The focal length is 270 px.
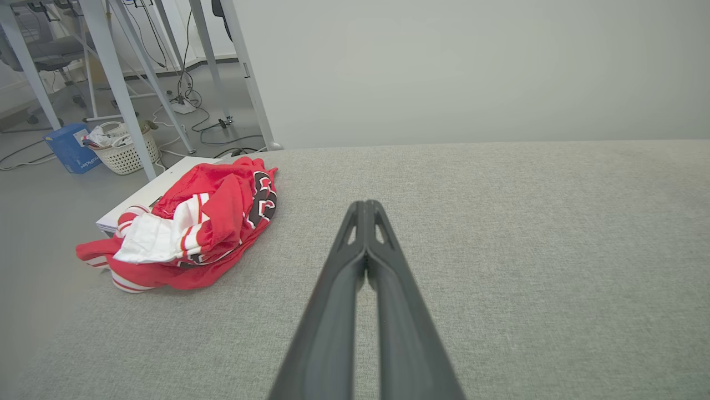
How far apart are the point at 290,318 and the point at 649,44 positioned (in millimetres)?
773

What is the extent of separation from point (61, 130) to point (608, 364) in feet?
6.093

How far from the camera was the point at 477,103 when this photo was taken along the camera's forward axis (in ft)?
1.986

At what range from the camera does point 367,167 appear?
15.58 inches

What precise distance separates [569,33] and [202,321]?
72.9 centimetres

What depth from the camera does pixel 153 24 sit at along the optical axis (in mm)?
2044

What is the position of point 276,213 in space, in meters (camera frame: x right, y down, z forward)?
(-0.096, 0.027, 0.333)

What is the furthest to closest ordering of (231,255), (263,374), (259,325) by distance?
(231,255)
(259,325)
(263,374)

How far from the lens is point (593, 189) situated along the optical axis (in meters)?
0.313

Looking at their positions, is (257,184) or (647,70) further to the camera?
(647,70)

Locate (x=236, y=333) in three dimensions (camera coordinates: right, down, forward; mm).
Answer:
(-99, 119, 224)

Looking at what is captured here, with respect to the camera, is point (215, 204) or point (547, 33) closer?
point (215, 204)

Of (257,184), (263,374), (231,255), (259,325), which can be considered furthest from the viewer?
(257,184)

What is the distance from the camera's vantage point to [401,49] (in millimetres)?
558

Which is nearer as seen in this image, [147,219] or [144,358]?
[144,358]

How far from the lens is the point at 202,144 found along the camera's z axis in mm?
1362

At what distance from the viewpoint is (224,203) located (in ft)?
0.811

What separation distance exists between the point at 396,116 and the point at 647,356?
0.571 metres

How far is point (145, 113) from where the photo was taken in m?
1.837

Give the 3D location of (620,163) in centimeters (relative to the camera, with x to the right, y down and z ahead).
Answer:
(36.7, -3.8, 36.0)

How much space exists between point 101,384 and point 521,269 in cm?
36.3

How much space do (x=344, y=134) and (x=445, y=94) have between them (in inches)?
10.31

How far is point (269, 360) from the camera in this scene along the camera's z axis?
20.5 centimetres
